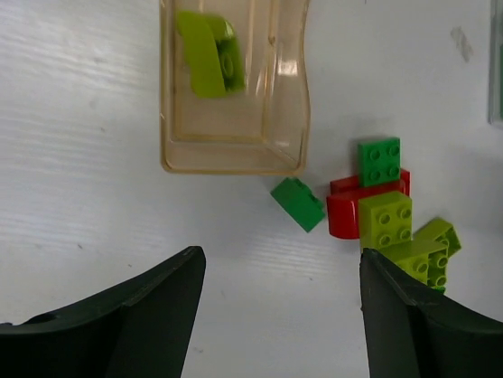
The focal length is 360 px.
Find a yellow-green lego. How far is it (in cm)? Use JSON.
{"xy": [209, 52], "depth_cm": 20.5}
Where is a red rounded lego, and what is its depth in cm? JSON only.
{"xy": [347, 204], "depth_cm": 25.3}
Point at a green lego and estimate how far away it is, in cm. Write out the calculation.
Position in the image: (379, 161)
Opposite edges: (378, 140), (378, 184)
Apparent size = 184 - 140 = 44 px
Physical size ≈ 3.3 cm
Depth = focal length * physical size / apparent size = 360 * 3.3 / 44 = 27.0 cm
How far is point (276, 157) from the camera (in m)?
0.235
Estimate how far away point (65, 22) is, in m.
0.201
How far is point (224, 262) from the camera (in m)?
0.287
